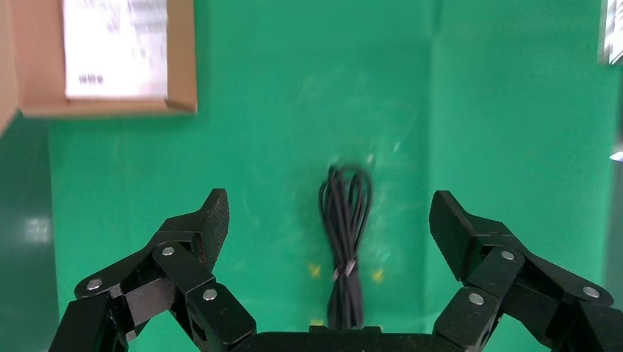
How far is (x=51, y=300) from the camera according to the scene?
15.43 inches

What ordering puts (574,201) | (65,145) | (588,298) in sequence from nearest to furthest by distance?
(588,298), (574,201), (65,145)

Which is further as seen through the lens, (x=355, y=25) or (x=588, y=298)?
(x=355, y=25)

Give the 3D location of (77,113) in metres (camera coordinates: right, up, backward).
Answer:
(-0.248, 0.070, -0.334)

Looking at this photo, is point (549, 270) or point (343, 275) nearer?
point (549, 270)

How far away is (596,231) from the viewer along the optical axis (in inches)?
10.83

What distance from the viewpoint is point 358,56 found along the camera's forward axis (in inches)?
11.61

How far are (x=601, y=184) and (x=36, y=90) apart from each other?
21.48 inches

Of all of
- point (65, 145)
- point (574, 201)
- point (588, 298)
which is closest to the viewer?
point (588, 298)

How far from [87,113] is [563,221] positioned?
18.74 inches

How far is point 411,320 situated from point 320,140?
0.655 ft

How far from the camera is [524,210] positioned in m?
0.284

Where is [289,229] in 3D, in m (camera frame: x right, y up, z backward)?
(-0.024, -0.050, -0.327)

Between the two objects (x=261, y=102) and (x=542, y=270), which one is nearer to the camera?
(x=542, y=270)

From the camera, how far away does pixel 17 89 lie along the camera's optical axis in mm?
315

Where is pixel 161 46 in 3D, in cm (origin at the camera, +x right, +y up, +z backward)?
(-15.5, 13.7, -32.6)

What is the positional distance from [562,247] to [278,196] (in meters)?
0.264

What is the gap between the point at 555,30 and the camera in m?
0.264

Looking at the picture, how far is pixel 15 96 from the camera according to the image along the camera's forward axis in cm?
31.5

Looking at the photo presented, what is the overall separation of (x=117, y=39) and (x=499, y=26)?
371 millimetres

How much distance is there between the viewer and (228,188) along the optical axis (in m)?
0.332

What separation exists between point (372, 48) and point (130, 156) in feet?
0.913

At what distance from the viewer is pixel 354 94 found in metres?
0.299
